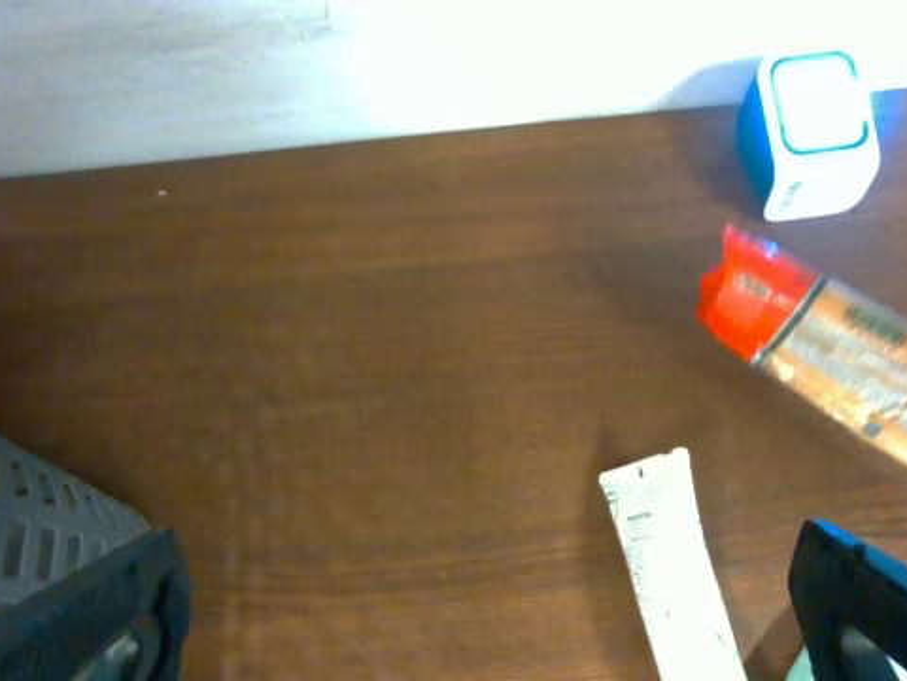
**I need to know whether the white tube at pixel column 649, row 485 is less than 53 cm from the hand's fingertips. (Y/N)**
Y

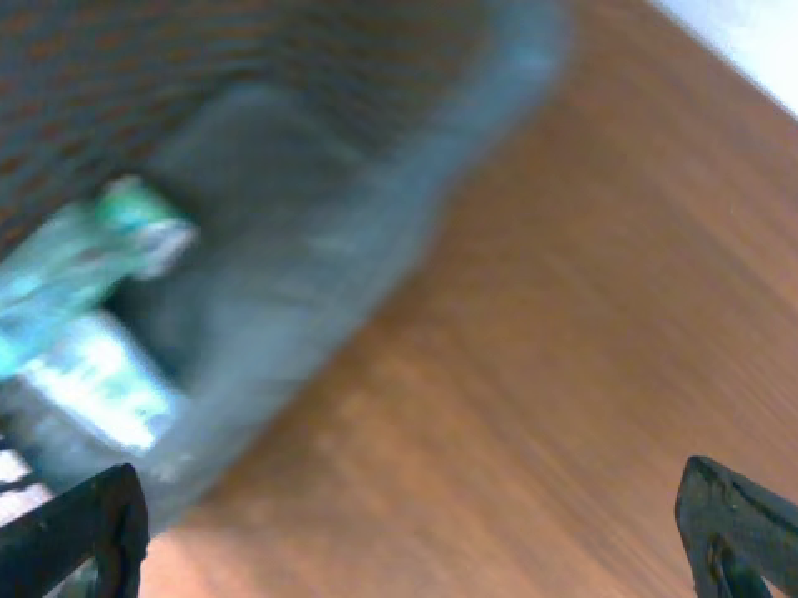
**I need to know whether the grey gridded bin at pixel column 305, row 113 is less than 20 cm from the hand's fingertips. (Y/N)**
N

